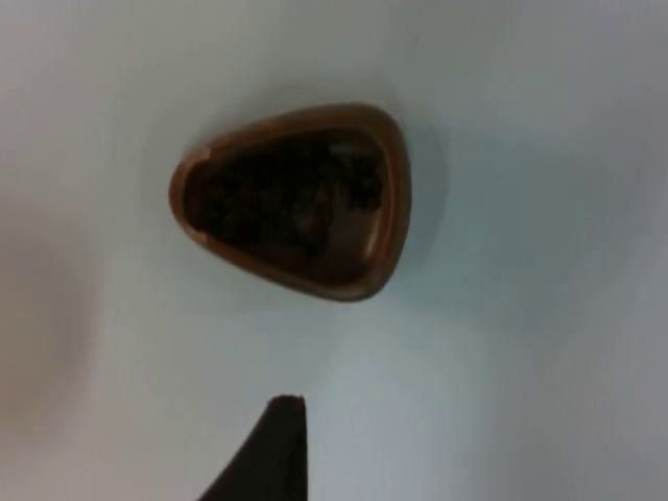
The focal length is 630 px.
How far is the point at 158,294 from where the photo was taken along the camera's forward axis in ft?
0.908

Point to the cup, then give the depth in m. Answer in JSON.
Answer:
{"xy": [297, 199], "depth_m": 0.261}

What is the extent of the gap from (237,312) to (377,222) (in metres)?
0.073

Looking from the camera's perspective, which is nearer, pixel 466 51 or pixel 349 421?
pixel 466 51

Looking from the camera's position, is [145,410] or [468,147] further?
[145,410]

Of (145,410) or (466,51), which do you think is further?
(145,410)

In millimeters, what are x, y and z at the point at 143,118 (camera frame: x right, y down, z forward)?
(-79, -63, 269)

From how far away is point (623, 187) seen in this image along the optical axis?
26.1 centimetres

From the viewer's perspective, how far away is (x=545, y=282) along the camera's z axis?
0.267m

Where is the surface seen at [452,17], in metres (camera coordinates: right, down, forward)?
(0.048, -0.101, 0.258)

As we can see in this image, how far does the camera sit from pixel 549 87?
0.848 ft

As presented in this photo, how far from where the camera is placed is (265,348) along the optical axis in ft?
0.909

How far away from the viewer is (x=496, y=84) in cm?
26.0

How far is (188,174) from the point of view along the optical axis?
254 millimetres

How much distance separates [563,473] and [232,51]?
22.7cm

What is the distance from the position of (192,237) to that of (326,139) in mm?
66

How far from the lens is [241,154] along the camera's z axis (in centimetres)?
24.8

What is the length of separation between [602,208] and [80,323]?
22.7cm
